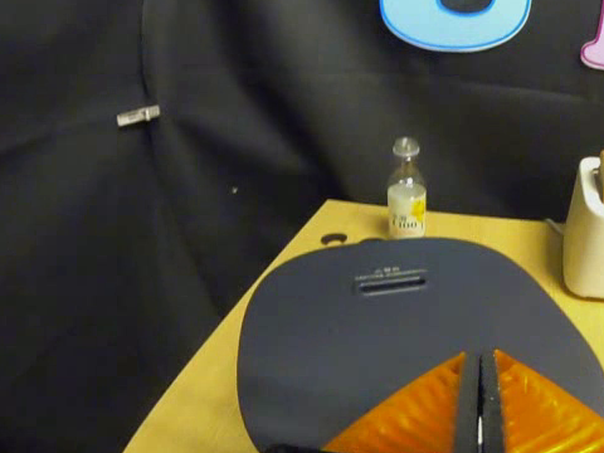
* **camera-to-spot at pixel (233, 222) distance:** 995 millimeters
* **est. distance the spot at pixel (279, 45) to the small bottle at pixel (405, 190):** 425 millimeters
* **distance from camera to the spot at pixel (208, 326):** 1101 millimeters
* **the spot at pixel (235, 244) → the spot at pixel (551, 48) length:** 864 millimeters
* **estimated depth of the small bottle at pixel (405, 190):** 623 millimeters
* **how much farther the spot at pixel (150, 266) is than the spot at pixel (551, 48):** 406 millimeters
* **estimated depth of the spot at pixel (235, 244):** 1022 millimeters
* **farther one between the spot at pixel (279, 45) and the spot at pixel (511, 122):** the spot at pixel (279, 45)
